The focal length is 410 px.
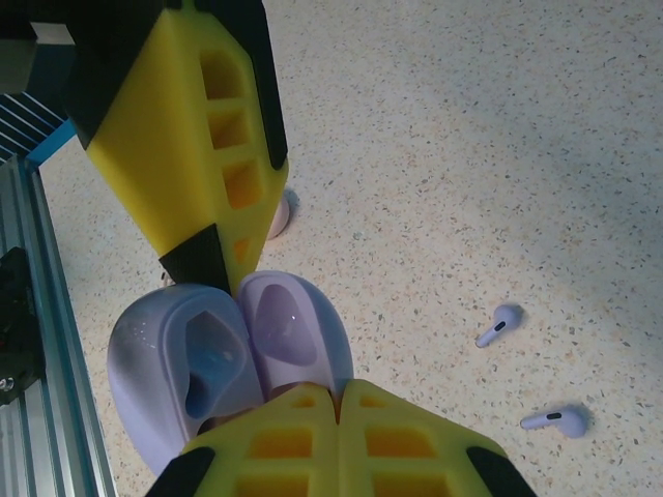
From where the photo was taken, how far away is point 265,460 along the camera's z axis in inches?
2.37

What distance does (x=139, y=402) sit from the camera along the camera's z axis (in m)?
0.08

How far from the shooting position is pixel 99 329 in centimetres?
40.6

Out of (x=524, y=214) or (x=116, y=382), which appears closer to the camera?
(x=116, y=382)

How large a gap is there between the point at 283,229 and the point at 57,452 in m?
0.28

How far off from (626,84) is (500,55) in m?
0.10

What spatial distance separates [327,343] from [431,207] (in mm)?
256

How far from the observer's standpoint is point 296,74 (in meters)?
0.45

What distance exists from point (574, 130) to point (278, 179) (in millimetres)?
291

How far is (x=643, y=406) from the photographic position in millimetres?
221

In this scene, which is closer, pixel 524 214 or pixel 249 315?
pixel 249 315

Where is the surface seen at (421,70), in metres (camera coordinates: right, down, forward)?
(0.084, -0.173, 0.384)

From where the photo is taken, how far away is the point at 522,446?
0.23 metres

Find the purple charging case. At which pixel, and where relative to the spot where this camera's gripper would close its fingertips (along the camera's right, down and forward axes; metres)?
(223,357), offset (-0.025, -0.012, -0.008)

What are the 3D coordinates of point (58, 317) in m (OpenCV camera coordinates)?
(-0.300, 0.071, 0.439)

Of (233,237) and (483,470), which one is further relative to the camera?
(233,237)

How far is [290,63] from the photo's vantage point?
18.32 inches

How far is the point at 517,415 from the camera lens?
0.24 metres
